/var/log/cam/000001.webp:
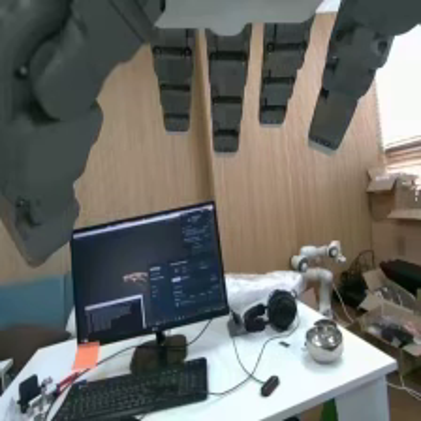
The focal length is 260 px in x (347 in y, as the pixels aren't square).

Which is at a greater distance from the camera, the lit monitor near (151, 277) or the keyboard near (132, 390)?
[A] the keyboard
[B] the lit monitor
B
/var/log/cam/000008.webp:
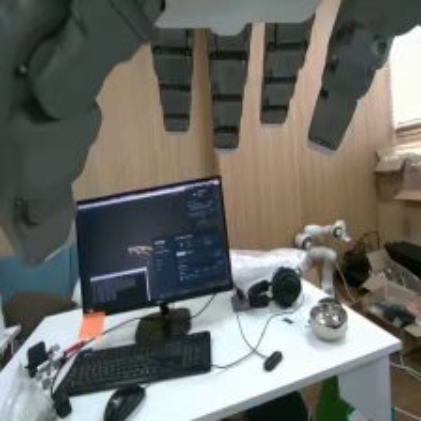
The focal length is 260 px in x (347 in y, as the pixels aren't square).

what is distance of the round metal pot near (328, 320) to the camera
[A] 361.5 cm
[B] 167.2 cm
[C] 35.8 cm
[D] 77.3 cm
D
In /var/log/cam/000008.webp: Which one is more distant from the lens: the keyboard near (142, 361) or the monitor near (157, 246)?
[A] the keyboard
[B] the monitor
B
